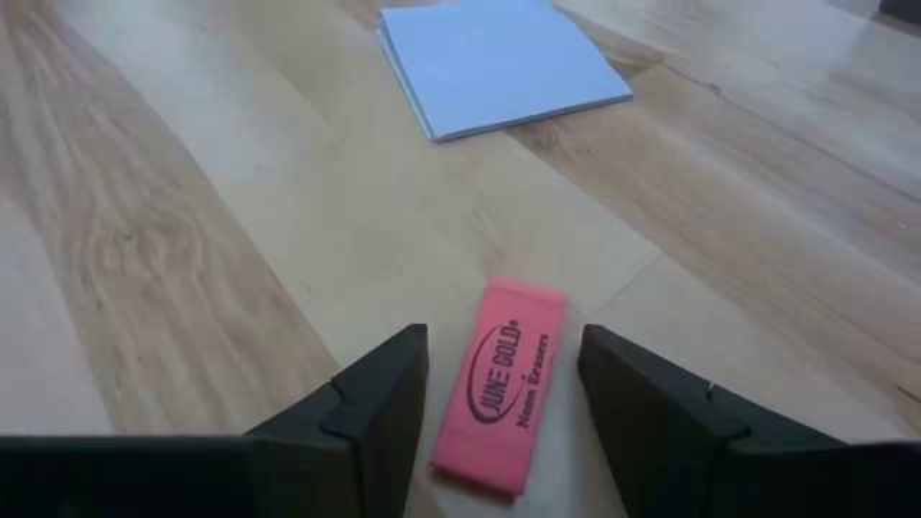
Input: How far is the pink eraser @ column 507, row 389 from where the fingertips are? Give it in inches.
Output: 0.6 inches.
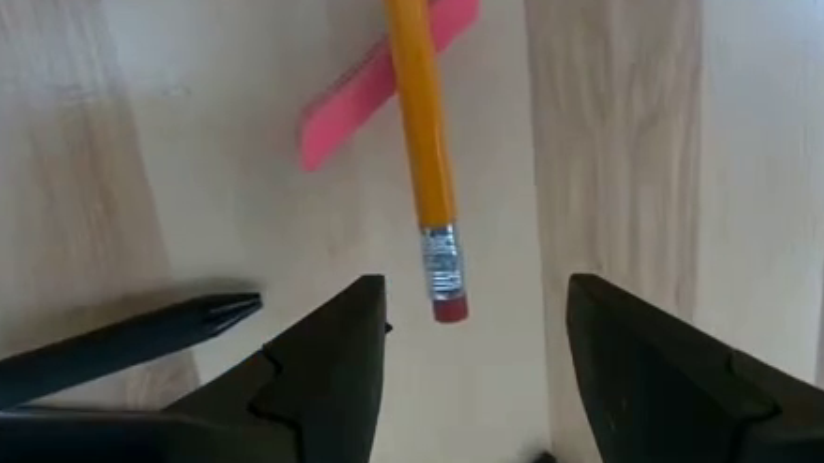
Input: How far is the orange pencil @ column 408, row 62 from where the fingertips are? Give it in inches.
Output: 1.8 inches.
